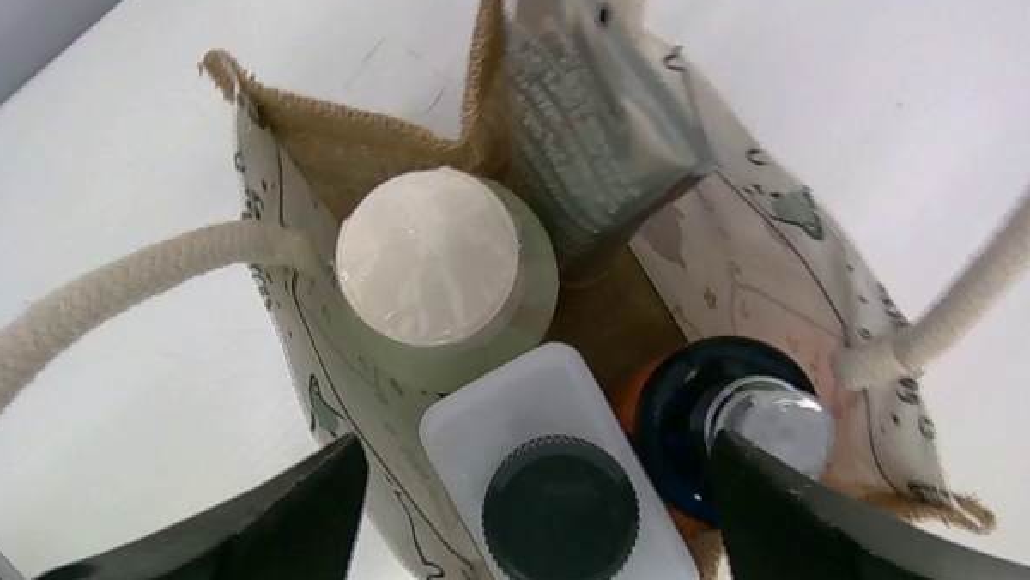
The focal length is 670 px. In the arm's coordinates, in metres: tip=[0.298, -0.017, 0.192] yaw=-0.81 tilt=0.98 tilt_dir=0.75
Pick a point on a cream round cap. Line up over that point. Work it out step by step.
Cream round cap: at (430, 244)
Spot straight below the gripper: (536, 448)
Offset right in the picture ≈ -0.027 m
Offset up in the picture ≈ 0.052 m
Picture right, in the arm's axes = (cos(yaw), sin(yaw)) = (cos(-0.81), sin(-0.81)) = (0.689, -0.724)
Picture up, in the arm's axes = (-sin(yaw), cos(yaw)) = (0.724, 0.689)
Move = offset right × picture right + offset up × picture up = -0.027 × (0.689, -0.724) + 0.052 × (0.724, 0.689) = (0.019, 0.055) m
Goal = tip + move = (0.298, -0.017) + (0.019, 0.055) = (0.317, 0.038) m
Distance to move = √(0.019² + 0.055²) = 0.058 m
Lined up before the move (within 0.02 m)? 0.058 ≥ 0.02, so no
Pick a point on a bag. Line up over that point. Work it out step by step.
Bag: at (788, 261)
Spot straight below the gripper: (536, 448)
Offset right in the picture ≈ 0.070 m
Offset up in the picture ≈ 0.051 m
Picture right, in the arm's axes = (cos(yaw), sin(yaw)) = (cos(-0.81), sin(-0.81)) = (0.689, -0.724)
Picture up, in the arm's axes = (-sin(yaw), cos(yaw)) = (0.724, 0.689)
Move = offset right × picture right + offset up × picture up = 0.070 × (0.689, -0.724) + 0.051 × (0.724, 0.689) = (0.085, -0.016) m
Goal = tip + move = (0.298, -0.017) + (0.085, -0.016) = (0.383, -0.033) m
Distance to move = √(0.085² + (-0.016)²) = 0.086 m
Lined up before the move (within 0.02 m)? 0.086 ≥ 0.02, so no
